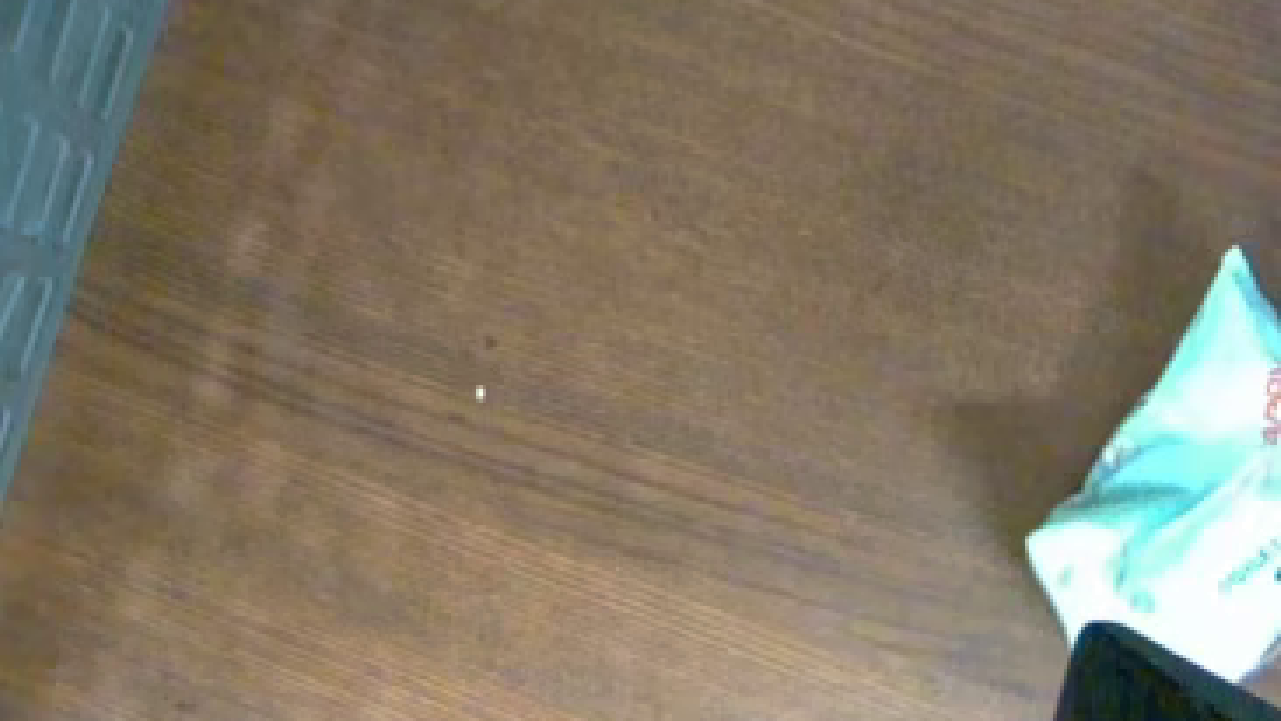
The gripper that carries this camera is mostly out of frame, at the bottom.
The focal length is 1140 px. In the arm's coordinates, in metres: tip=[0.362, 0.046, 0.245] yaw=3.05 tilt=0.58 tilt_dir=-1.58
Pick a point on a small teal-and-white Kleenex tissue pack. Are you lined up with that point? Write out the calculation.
Small teal-and-white Kleenex tissue pack: pixel (1261, 463)
Where the gripper would land: (551, 504)
Error right in the picture ≈ 0.192 m
Error up in the picture ≈ 0.016 m
Picture right, in the arm's axes = (cos(yaw), sin(yaw)) = (cos(3.05), sin(3.05)) = (-0.996, 0.091)
Picture up, in the arm's axes = (-sin(yaw), cos(yaw)) = (-0.091, -0.996)
Move = error right × picture right + error up × picture up = 0.192 × (-0.996, 0.091) + 0.016 × (-0.091, -0.996) = (-0.193, 0.002) m
Target = tip + move = (0.362, 0.046) + (-0.193, 0.002) = (0.169, 0.048) m
Length of the move = √((-0.193)² + 0.002²) = 0.193 m
Lined up (within 0.02 m)? 0.193 ≥ 0.02, so no
